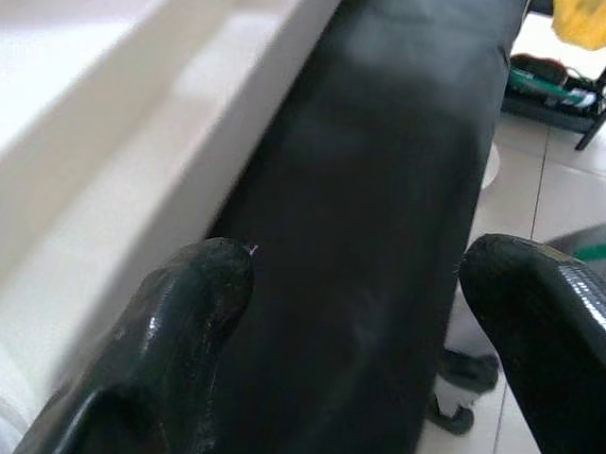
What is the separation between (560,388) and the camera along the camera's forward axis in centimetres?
6.6

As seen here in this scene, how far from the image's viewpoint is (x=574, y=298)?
0.066 metres

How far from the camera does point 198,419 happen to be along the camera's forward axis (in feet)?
0.229

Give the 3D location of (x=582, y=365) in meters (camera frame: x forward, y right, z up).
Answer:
(0.062, 0.041, -0.020)

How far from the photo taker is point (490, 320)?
89 millimetres

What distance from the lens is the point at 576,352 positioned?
6.3 centimetres

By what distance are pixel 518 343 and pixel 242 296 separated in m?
0.055

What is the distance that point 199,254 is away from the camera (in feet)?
0.280

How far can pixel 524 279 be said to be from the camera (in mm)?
75

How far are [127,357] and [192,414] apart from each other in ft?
0.051

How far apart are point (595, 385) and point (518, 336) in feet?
0.060

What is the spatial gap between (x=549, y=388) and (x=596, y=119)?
1.149 m

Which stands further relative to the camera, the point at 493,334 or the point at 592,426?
the point at 493,334

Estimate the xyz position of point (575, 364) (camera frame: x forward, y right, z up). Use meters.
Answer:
(0.063, 0.041, -0.021)

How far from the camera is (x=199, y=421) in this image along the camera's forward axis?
0.231 feet

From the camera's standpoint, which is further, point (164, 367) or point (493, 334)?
point (493, 334)

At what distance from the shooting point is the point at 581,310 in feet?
0.211

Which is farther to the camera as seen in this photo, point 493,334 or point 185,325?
point 493,334

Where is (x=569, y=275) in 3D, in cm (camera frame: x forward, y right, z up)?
(7.0, 4.4, -0.8)

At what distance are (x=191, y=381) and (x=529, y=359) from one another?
5.7 cm
